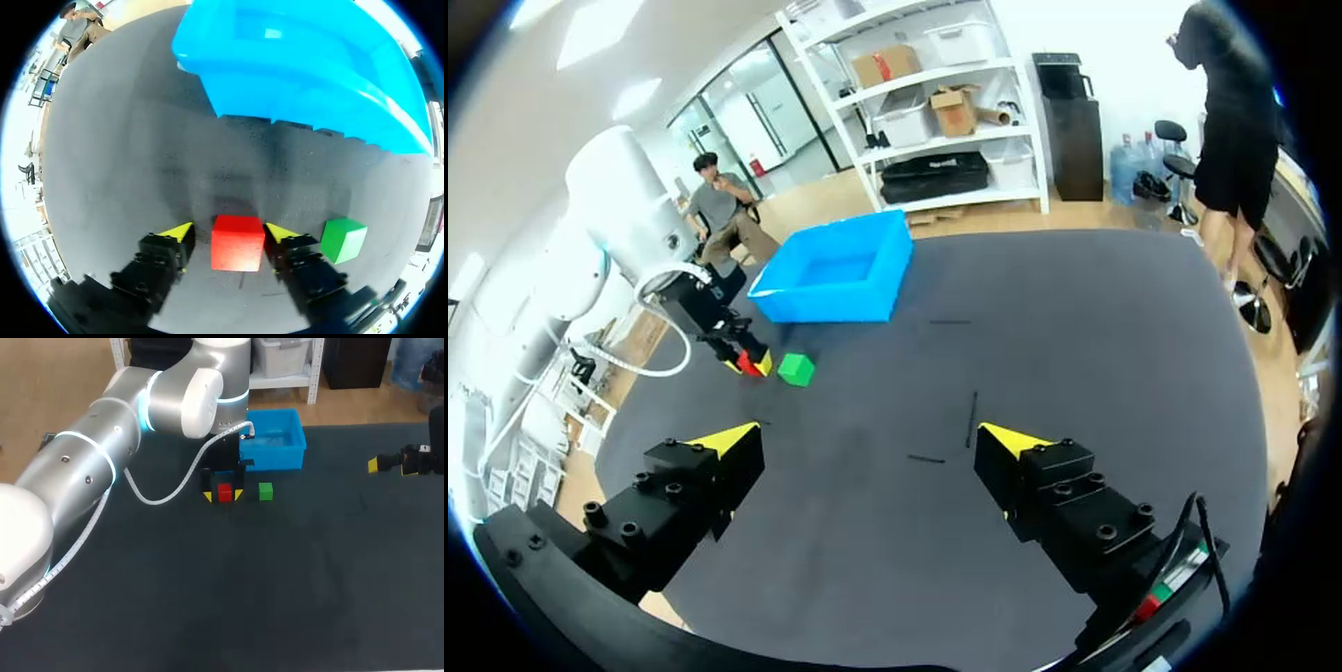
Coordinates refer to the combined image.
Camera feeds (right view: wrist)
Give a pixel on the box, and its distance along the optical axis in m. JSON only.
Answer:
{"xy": [832, 287], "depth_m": 0.356}

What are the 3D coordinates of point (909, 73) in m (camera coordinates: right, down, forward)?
(0.169, -1.379, 1.176)

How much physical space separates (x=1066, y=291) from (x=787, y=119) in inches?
158.97

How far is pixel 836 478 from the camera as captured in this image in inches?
10.56

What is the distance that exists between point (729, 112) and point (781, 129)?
89.2 cm

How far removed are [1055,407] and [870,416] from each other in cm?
18.7

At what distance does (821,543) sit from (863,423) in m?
0.137

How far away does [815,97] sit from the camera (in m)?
2.740

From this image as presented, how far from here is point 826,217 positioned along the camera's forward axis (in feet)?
8.187

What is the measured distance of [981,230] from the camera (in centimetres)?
162.1

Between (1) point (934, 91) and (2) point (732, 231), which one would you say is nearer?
(1) point (934, 91)

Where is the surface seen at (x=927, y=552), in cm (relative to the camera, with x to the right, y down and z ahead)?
(4.1, 18.9, 19.2)

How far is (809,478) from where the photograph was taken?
0.911ft

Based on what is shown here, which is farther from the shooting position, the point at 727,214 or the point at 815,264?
the point at 727,214

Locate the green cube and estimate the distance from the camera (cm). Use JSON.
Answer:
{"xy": [795, 370], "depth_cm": 35.2}

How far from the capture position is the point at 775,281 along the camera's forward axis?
0.479 m

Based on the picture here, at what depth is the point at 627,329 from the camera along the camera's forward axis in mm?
2409

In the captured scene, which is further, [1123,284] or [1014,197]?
[1014,197]

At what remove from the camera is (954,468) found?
0.236 metres
